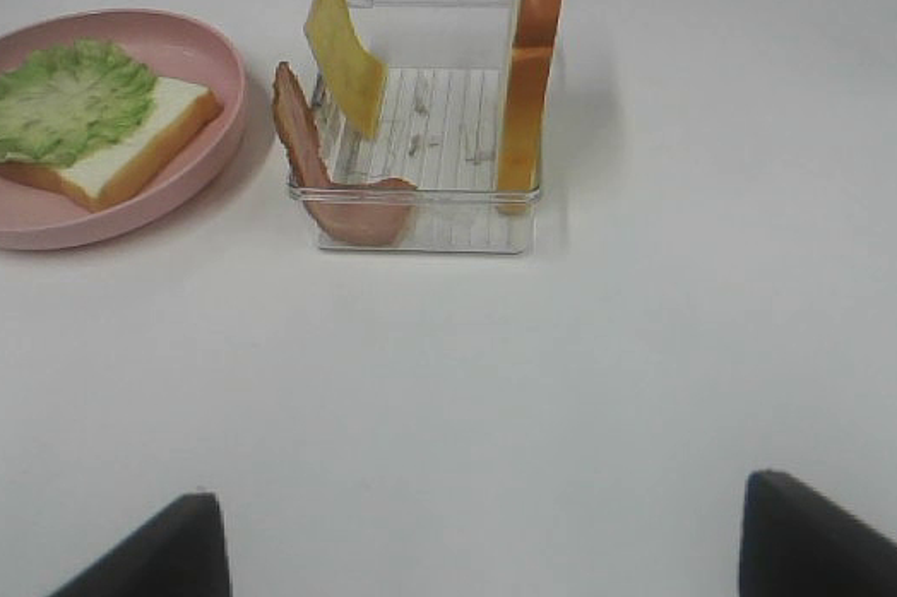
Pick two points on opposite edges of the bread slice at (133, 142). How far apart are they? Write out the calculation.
Real size ≈ 11.2 cm
Endpoints: (44, 189), (216, 100)
Apparent size = √((216 − 44)² + (189 − 100)²) = 194 px
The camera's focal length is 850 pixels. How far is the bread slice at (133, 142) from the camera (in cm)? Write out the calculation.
Distance = focal length × real size / apparent size = 850 × 11.2 / 194 = 49.1 cm
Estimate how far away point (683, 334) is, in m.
0.431
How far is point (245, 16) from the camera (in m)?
0.619
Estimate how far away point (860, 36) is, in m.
0.589
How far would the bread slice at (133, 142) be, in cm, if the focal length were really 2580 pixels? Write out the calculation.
Distance = focal length × real size / apparent size = 2580 × 11.2 / 194 = 148.9 cm
